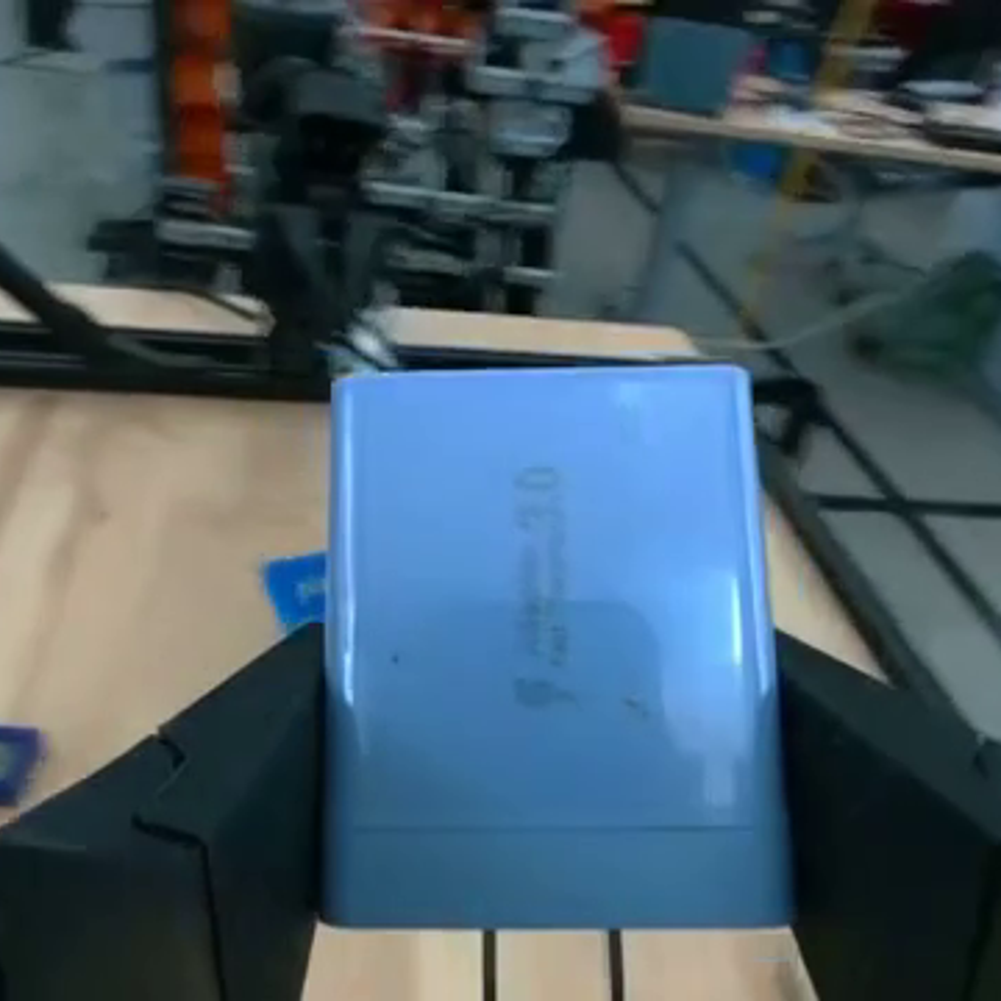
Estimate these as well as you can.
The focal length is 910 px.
The width of the light blue charger at <557, 791> is 4.1 cm.
From where the picture was taken, the light blue charger at <557, 791> is about 7.8 cm away.
